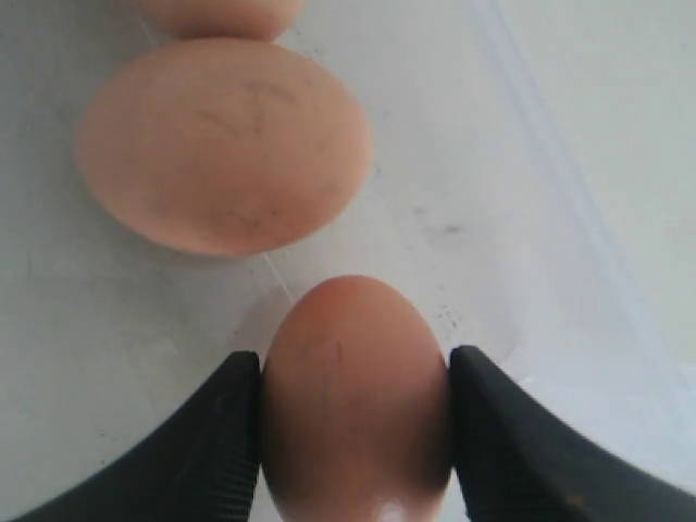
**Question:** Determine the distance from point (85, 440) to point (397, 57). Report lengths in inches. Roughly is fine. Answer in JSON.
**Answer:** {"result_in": 5}

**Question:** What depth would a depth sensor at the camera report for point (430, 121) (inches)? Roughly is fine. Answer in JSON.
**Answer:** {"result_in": 6}

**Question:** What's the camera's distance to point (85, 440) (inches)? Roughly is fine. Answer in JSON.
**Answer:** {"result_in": 5}

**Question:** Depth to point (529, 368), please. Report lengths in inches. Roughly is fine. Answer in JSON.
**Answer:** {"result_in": 7}

